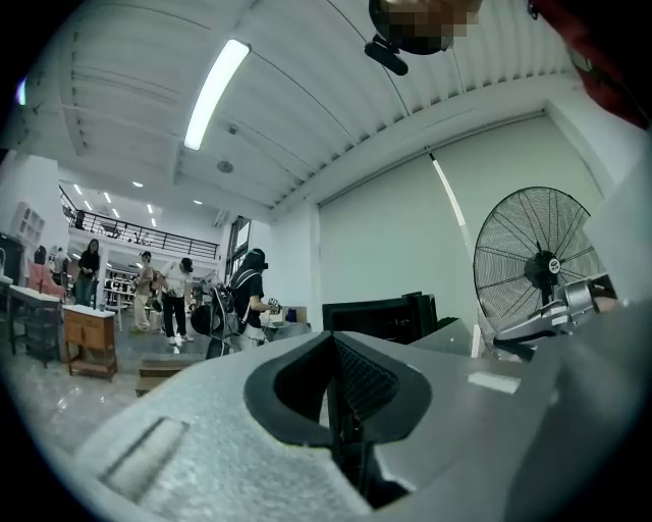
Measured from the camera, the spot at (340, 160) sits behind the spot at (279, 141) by 33cm.
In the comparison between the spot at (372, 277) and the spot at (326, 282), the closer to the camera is the spot at (372, 277).
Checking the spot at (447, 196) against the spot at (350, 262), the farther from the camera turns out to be the spot at (350, 262).
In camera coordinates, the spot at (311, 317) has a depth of 190cm.
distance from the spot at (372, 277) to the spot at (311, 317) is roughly 92cm
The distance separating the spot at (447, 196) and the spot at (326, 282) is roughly 177cm.
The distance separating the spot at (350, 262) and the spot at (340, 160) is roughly 141cm.
